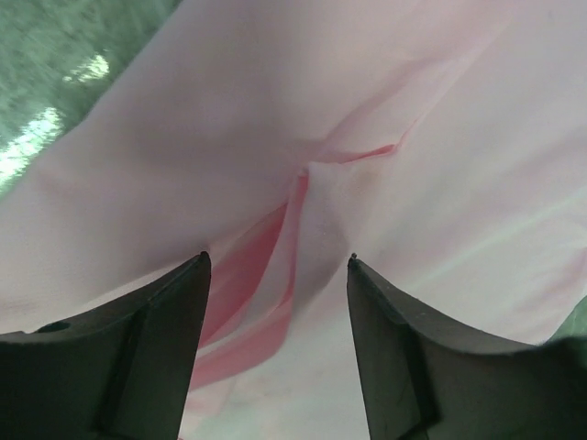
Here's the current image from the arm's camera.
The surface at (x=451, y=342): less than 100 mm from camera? Yes.
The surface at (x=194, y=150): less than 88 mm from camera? No.
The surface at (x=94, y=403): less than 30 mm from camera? No.
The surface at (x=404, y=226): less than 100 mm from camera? No.
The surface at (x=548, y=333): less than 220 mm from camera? No.
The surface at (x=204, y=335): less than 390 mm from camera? Yes.
